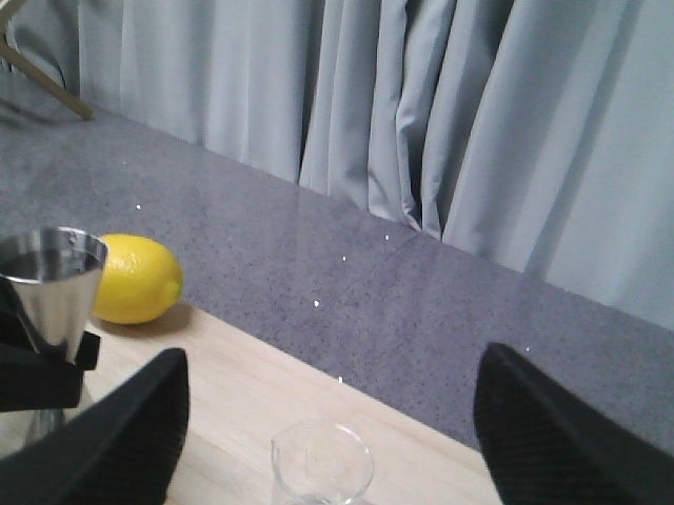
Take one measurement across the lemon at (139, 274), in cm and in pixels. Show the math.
Real span ≈ 6.3 cm
Edges: (134, 323), (144, 237)
Span in the image = sqrt((144 - 134)^2 + (323 - 237)^2) = 87 px
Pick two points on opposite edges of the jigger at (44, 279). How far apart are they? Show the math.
Real span ≈ 5.0 cm
Edges: (27, 335), (60, 227)
Span in the image = sqrt((60 - 27)^2 + (335 - 227)^2) = 113 px
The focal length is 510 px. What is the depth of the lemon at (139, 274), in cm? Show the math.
Depth = focal length * real span / span in the image = 510 * 6.3 / 87 = 36.9 cm
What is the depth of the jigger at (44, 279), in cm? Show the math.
Depth = focal length * real span / span in the image = 510 * 5.0 / 113 = 22.6 cm
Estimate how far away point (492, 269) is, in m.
0.613
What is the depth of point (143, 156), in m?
0.765
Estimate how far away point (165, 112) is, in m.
0.853
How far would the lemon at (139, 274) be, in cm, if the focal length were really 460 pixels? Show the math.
Depth = focal length * real span / span in the image = 460 * 6.3 / 87 = 33.3 cm
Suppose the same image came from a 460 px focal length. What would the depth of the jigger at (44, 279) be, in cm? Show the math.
Depth = focal length * real span / span in the image = 460 * 5.0 / 113 = 20.4 cm
